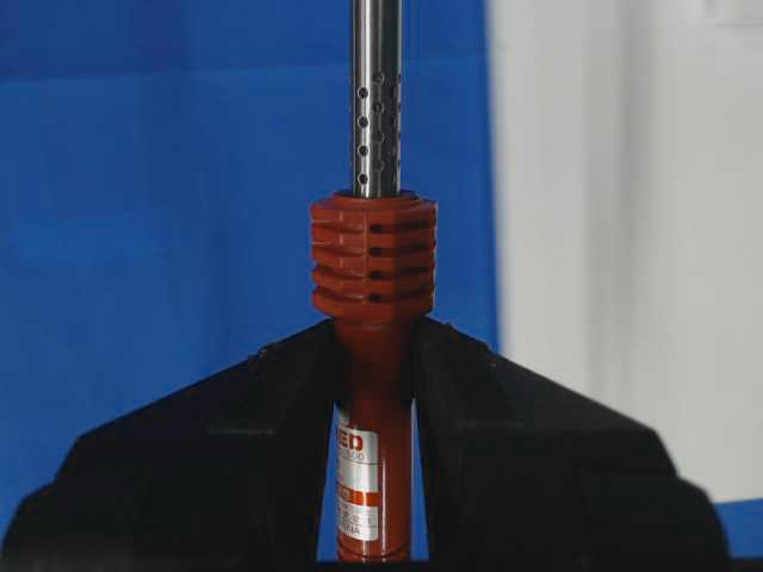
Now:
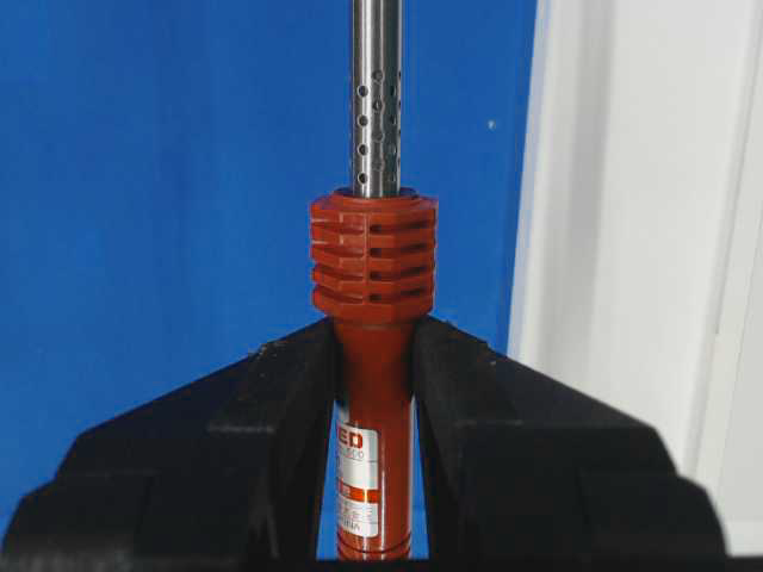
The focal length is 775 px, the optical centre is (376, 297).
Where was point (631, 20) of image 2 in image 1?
out of view
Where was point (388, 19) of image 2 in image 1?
moved
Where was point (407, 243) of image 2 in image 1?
moved
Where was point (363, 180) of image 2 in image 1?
moved
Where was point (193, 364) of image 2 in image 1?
out of view
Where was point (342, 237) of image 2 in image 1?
moved
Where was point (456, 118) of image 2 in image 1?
out of view
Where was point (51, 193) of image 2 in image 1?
out of view
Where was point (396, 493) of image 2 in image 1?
moved
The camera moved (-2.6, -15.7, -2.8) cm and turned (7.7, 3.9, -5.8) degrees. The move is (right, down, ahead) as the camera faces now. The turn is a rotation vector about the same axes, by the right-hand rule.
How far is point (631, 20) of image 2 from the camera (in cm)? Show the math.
Match in image 1: out of view, so can't triangulate
Depth by eye ~ 28.4 cm
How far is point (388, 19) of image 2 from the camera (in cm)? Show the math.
Match in image 1: it moved, so can't triangulate
Depth by eye ~ 14.2 cm
